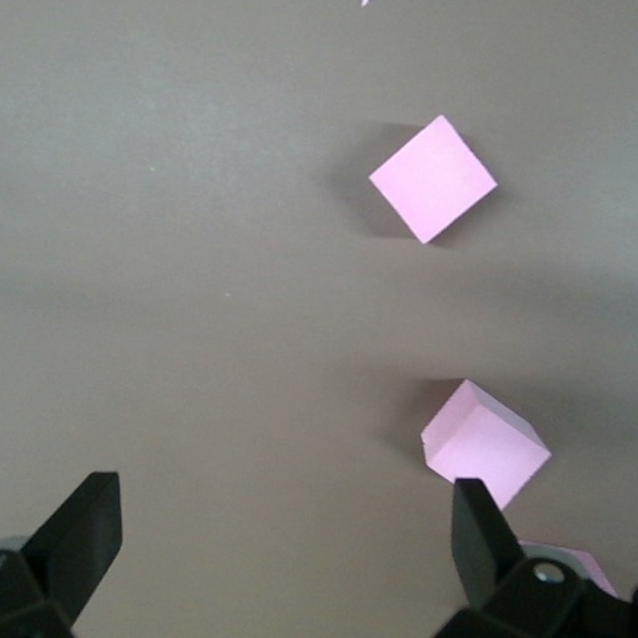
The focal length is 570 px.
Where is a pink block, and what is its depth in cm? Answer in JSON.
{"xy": [432, 178], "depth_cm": 37.3}
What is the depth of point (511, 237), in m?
0.433
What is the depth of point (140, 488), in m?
0.494
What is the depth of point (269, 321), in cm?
46.0
